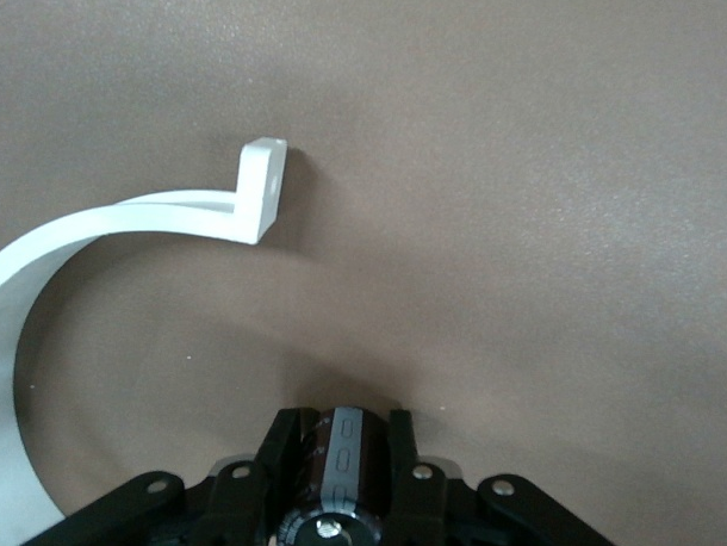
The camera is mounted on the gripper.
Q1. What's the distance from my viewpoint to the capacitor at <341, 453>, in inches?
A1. 5.1

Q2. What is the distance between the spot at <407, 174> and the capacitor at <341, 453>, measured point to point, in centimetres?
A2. 8.2

